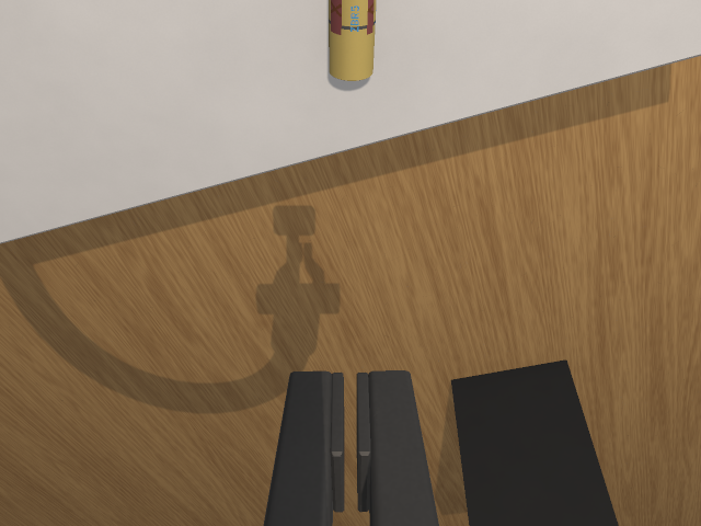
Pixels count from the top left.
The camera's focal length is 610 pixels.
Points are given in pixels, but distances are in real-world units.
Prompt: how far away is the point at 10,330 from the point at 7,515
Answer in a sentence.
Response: It comes to 0.97 meters.

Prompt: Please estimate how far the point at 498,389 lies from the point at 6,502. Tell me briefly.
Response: Close to 1.61 meters.

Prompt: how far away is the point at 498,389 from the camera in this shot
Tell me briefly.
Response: Approximately 1.40 meters.

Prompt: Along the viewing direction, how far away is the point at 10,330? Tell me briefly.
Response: 1.39 meters, roughly.

